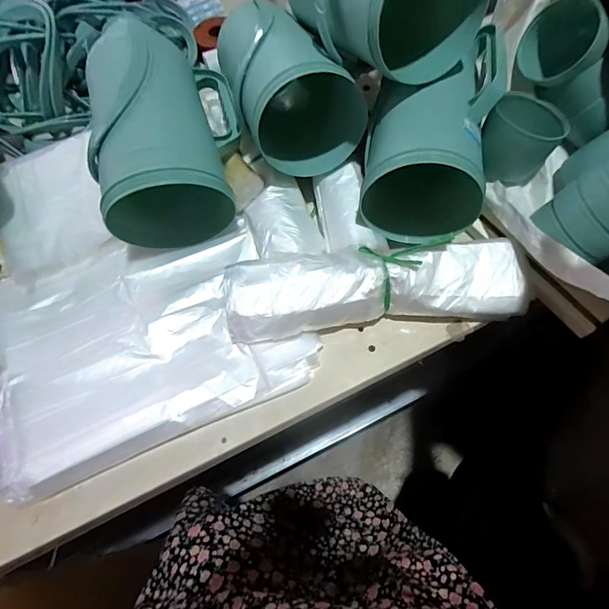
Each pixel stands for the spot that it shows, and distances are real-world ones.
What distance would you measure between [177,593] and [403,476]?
676 mm

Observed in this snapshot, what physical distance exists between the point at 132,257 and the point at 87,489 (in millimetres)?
312

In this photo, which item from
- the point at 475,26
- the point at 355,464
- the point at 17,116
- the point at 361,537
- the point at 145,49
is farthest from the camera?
the point at 355,464

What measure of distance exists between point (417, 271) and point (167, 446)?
1.269ft

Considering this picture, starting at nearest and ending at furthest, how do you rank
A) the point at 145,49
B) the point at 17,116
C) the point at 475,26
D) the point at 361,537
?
the point at 475,26 → the point at 145,49 → the point at 361,537 → the point at 17,116

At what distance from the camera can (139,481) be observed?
0.51 meters

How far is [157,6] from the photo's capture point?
0.89m

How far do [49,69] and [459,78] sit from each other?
27.59 inches

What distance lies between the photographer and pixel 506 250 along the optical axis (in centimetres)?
53.0

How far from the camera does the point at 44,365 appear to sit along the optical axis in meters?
0.56

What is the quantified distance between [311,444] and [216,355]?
1.655 ft

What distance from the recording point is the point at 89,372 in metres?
0.54

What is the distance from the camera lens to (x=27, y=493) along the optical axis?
1.635 feet

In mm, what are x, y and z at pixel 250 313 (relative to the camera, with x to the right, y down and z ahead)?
(-68, 11, 522)

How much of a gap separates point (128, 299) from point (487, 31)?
0.62 m

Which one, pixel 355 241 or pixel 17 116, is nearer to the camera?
pixel 355 241

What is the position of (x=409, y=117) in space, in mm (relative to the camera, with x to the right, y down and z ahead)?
(139, -247, 521)

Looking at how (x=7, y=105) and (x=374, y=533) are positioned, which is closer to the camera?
(x=374, y=533)

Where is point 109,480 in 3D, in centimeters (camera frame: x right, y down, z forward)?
(-23.7, 21.6, 51.2)

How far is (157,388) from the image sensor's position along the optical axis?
1.728ft

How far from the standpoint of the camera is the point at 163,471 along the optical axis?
20.21 inches

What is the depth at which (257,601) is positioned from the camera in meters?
0.45
